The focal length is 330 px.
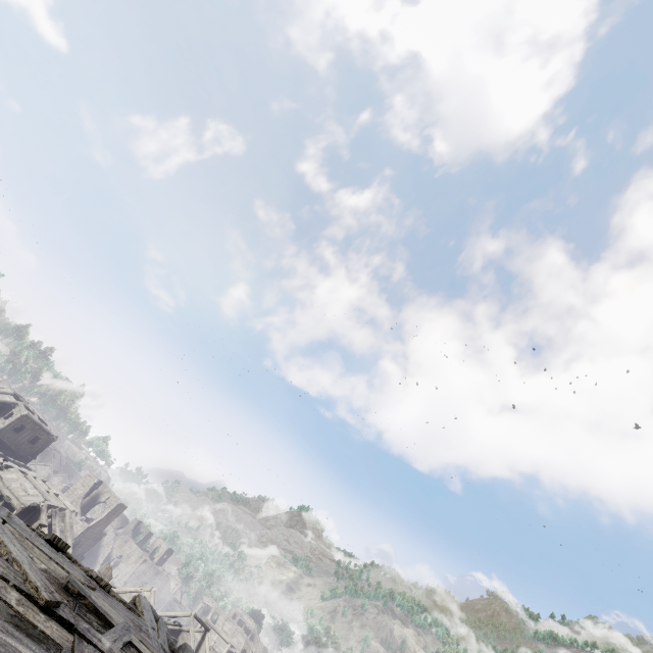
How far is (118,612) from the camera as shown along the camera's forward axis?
23.2ft

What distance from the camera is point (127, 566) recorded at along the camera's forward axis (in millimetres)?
71625

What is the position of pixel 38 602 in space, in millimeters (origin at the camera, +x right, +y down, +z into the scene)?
(-4504, 4312, 5102)

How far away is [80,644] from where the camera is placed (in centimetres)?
508

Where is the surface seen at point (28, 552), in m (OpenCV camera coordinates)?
(-5.69, 4.31, 6.22)

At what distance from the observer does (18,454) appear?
36875 mm

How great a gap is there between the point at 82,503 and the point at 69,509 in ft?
62.9

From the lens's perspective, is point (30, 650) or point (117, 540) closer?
point (30, 650)

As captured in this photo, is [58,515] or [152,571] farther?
[152,571]

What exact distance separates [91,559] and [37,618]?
83126 millimetres

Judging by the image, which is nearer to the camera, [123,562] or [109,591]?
[109,591]

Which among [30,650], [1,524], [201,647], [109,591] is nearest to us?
[30,650]

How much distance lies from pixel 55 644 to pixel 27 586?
1.04 metres

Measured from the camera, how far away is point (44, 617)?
501 cm

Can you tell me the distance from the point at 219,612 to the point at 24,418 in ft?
154

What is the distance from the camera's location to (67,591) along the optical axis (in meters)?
6.20

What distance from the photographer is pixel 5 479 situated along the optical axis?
90.1 feet

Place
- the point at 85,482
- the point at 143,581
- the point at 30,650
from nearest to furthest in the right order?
the point at 30,650 → the point at 85,482 → the point at 143,581

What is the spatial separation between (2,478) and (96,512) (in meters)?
52.6

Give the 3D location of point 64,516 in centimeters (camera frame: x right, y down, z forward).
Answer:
(-2595, 1887, 3238)

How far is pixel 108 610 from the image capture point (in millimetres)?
6598

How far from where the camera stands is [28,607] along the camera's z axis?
16.1 ft

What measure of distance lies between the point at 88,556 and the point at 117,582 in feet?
37.6
